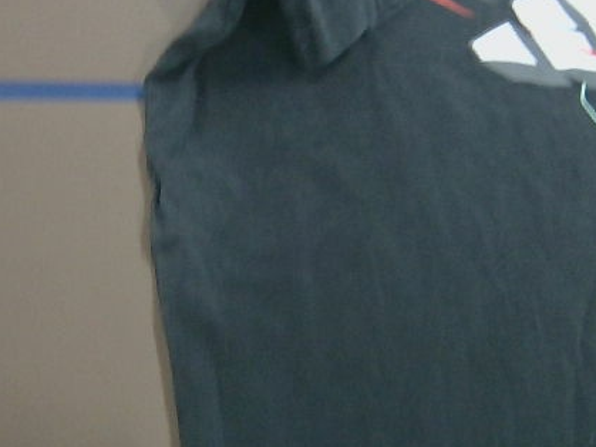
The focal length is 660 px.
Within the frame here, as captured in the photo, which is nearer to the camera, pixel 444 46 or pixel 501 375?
pixel 501 375

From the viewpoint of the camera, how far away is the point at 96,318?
0.261m

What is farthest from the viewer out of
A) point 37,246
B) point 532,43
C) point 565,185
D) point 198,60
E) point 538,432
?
point 532,43

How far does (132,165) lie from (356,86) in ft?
0.400

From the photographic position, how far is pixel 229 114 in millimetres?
312

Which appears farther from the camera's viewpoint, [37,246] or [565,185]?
[565,185]

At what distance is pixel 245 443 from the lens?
25.6cm

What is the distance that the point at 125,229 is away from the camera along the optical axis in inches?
10.97

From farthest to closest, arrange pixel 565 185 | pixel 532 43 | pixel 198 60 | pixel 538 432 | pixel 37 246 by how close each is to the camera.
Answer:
pixel 532 43
pixel 565 185
pixel 198 60
pixel 538 432
pixel 37 246

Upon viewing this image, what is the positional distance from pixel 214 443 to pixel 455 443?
103 millimetres

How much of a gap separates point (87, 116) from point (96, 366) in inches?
4.41

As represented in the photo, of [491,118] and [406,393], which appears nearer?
[406,393]

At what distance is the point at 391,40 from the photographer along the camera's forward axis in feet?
1.182

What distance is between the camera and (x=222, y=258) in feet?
0.927

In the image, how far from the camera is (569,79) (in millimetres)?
387

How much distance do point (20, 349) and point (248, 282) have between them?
0.092 metres

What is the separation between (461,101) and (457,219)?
73 millimetres

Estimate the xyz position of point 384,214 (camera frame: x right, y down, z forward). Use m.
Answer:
(0.041, -0.004, 0.310)

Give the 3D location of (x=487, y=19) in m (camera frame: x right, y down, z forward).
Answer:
(0.111, -0.120, 0.389)

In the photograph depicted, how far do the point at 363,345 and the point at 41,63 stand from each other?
0.624 feet

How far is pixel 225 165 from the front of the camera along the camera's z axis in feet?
0.986

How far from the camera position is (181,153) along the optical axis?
0.299 metres

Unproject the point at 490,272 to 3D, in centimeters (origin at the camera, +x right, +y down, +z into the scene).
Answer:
(9.1, 2.3, 31.3)
